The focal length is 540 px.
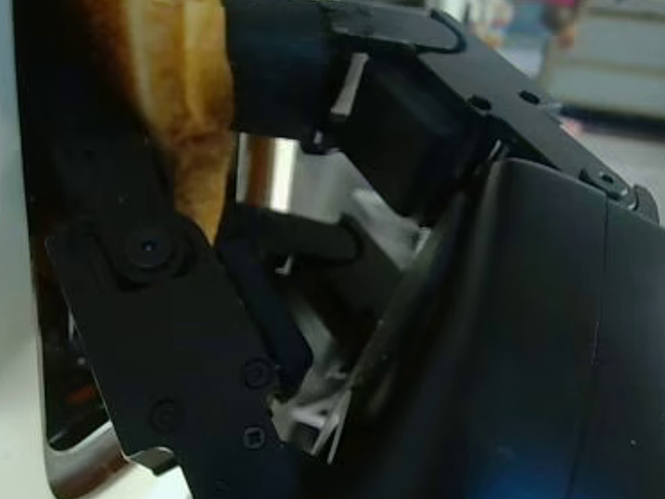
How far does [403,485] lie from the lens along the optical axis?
5.5 centimetres

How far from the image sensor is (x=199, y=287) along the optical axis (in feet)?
0.252

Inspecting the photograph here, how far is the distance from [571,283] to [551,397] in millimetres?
16

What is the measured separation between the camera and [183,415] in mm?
70

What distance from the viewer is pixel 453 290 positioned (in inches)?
2.59

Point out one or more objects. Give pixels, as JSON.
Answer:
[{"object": "toast", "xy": [131, 61]}]

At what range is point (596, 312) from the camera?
6.5cm

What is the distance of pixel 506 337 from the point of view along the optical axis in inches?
2.37

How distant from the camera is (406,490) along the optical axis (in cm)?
5.4

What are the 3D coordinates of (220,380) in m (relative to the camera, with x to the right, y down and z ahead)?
(-0.015, 0.018, 0.072)

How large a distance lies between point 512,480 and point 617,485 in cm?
1.2

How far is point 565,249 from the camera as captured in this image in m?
0.069

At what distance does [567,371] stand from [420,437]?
18mm

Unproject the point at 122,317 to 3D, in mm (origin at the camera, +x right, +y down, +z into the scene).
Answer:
(-29, 10, 75)
